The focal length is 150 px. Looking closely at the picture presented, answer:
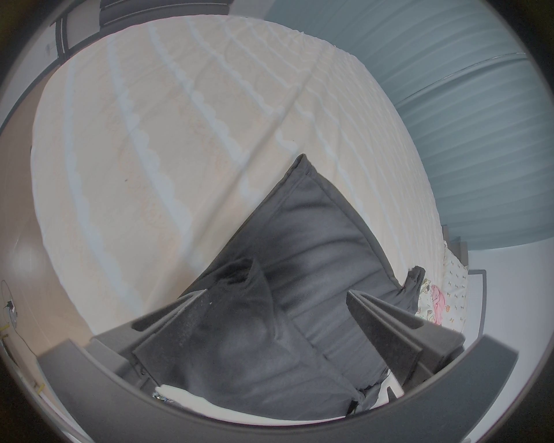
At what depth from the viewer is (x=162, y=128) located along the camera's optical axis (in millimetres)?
112

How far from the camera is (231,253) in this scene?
126 mm

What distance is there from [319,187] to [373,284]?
193 millimetres

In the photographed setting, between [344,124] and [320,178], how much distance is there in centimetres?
18.5

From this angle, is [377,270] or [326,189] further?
[377,270]

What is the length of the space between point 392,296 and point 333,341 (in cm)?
18.7

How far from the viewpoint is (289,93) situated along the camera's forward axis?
0.654 ft

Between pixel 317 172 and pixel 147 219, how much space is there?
186 mm

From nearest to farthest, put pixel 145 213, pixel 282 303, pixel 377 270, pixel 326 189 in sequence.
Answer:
pixel 145 213 → pixel 282 303 → pixel 326 189 → pixel 377 270

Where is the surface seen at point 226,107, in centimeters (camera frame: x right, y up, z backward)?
(-6.0, 13.7, -14.8)

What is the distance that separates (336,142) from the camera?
22.8 cm

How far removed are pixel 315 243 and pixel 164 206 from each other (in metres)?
0.156

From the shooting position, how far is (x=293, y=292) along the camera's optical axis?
0.151m

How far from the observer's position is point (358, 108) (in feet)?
1.037

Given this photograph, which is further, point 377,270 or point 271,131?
point 377,270

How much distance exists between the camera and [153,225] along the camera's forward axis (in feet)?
0.337

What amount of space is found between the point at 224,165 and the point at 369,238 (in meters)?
0.231

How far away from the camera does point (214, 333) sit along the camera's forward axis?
0.346 feet

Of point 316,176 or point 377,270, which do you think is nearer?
point 316,176

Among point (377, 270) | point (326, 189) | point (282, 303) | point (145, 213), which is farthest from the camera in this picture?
point (377, 270)

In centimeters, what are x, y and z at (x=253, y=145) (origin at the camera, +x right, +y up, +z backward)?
(-2.6, 8.5, -15.6)

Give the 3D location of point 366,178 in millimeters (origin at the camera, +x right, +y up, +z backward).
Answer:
(173, 84, -257)

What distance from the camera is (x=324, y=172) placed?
0.202 m
